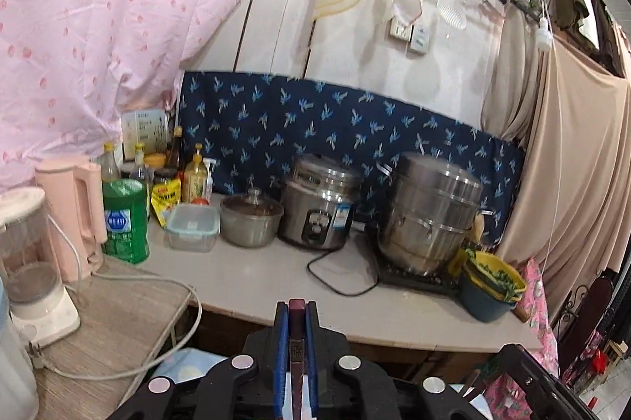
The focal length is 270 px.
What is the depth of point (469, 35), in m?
0.766
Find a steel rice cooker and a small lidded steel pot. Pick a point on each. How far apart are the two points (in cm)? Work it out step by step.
Steel rice cooker: at (317, 208), depth ≈ 75.9 cm
Small lidded steel pot: at (252, 217), depth ≈ 72.8 cm
Difference across the image ≈ 18.1 cm
Depth difference = 75.9 − 72.8 = 3.1 cm
Total distance = √(difference across the image² + depth difference²) = √(18.1² + 3.1²) = 18.4 cm
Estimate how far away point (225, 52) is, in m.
0.907
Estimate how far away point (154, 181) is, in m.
0.759
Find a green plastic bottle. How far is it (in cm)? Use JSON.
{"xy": [125, 221], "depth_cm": 51.5}
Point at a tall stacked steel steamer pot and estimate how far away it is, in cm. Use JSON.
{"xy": [430, 212], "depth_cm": 65.2}
